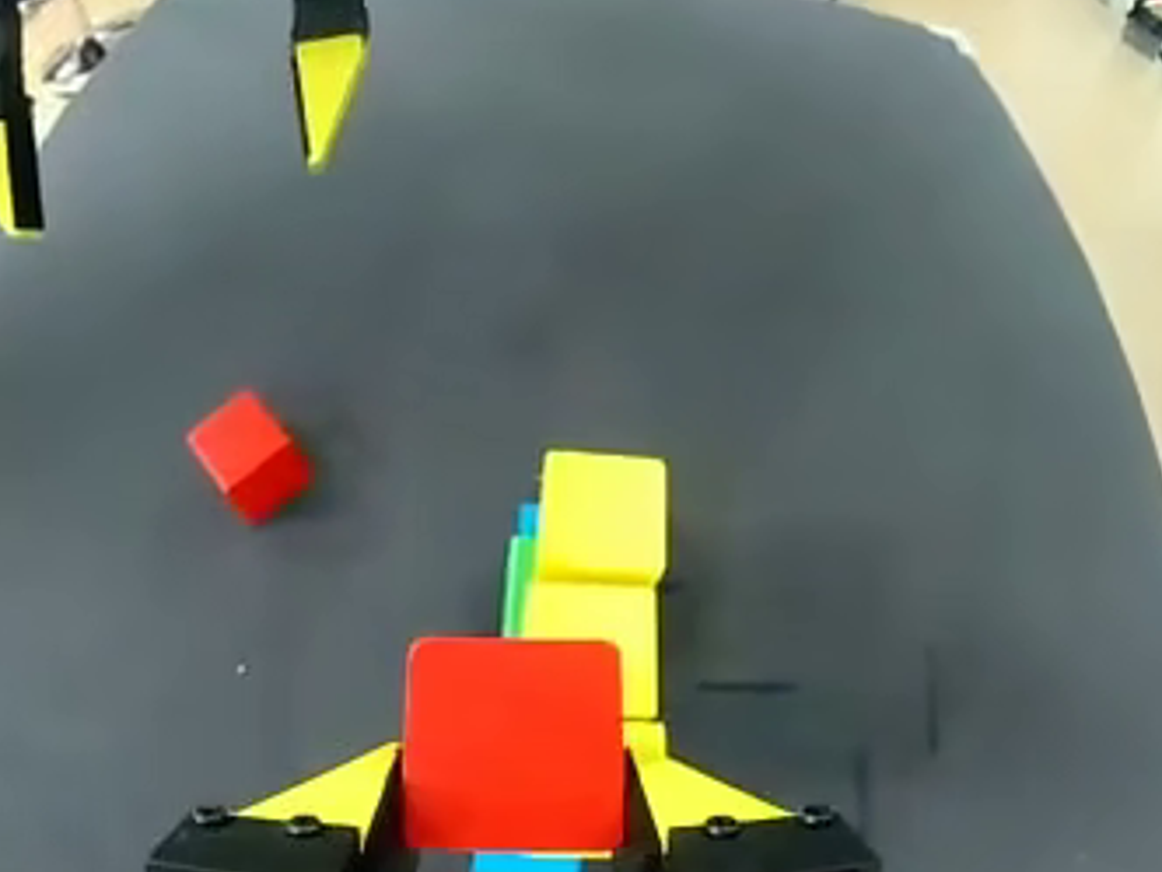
[request] Starting at the camera, which would the arm touch after the shorter straight move, the red cube seen at (512,754) or the yellow cube seen at (600,502)?
[reply] The red cube.
[request] Reading the picture as a north-up map, is the yellow cube seen at (600,502) further south than the red cube seen at (512,754)?
[reply] No.
[request] If pixels are streamed from the bottom row upward, does the red cube seen at (512,754) arrive before the yellow cube seen at (600,502)?
[reply] Yes.
